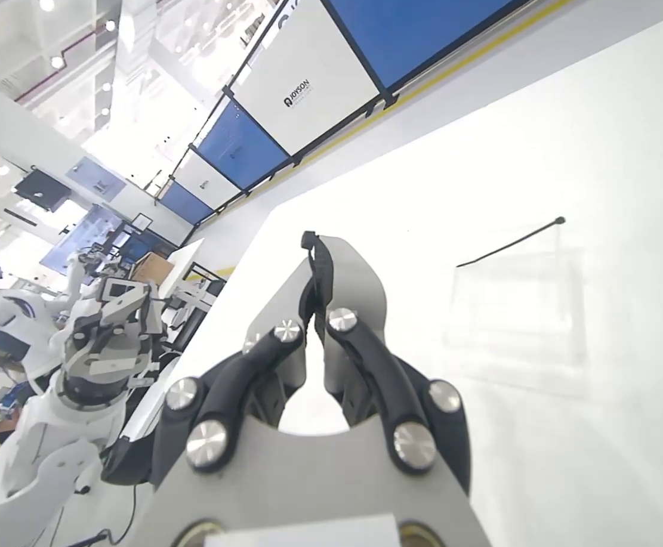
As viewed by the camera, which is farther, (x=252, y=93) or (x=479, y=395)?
(x=252, y=93)

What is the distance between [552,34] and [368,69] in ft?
3.920

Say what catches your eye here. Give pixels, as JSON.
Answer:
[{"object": "zip tie", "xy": [560, 221]}, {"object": "faint clear rectangular sheet", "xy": [520, 318]}]

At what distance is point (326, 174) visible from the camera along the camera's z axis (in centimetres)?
228.1

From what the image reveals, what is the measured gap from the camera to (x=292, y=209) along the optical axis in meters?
0.710

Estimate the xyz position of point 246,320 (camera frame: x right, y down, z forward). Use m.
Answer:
(-0.169, 0.090, 0.547)

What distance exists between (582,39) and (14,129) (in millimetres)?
6144

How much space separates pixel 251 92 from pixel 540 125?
116.30 inches

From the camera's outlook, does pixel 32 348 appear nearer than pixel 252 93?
Yes

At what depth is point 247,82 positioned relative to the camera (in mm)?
2449

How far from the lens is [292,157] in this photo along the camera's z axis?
3.132m

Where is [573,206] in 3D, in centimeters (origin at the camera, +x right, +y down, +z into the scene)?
(21.1, -6.1, 24.0)

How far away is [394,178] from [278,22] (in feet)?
7.900

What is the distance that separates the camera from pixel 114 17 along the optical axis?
4.412 m

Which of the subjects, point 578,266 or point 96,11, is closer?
point 578,266

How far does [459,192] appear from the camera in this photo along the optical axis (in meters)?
0.338

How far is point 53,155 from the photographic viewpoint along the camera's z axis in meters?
3.768

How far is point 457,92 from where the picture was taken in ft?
5.261
